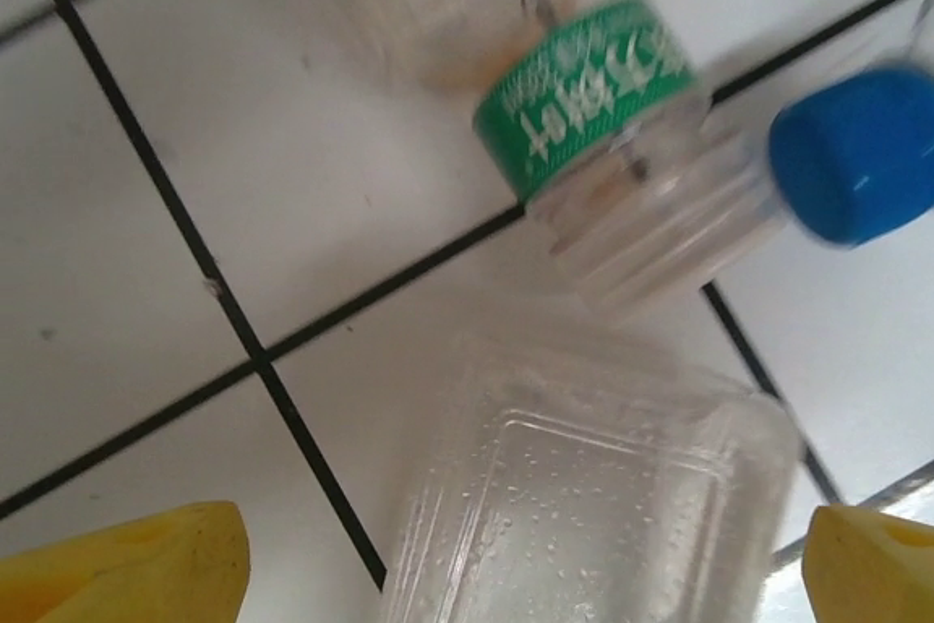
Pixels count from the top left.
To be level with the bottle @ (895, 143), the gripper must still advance 3.9 cm.
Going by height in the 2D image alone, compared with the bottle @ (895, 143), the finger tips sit lower.
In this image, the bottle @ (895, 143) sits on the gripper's right.
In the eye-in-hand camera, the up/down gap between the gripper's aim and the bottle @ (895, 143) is 4.9 cm up.
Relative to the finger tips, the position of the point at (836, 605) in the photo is lower.
